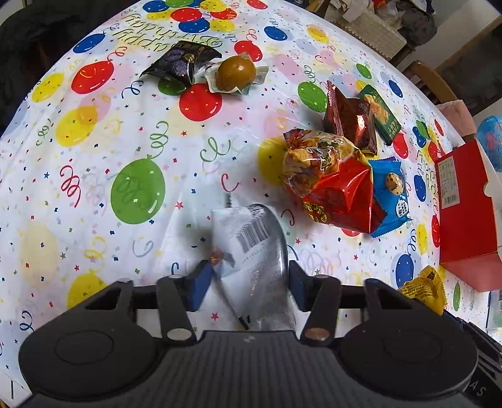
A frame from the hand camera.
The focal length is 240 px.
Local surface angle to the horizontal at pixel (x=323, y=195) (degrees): 67
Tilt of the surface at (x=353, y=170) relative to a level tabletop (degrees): 35
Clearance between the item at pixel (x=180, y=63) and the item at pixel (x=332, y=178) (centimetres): 10
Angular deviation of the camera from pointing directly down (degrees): 26
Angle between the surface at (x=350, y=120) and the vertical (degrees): 54
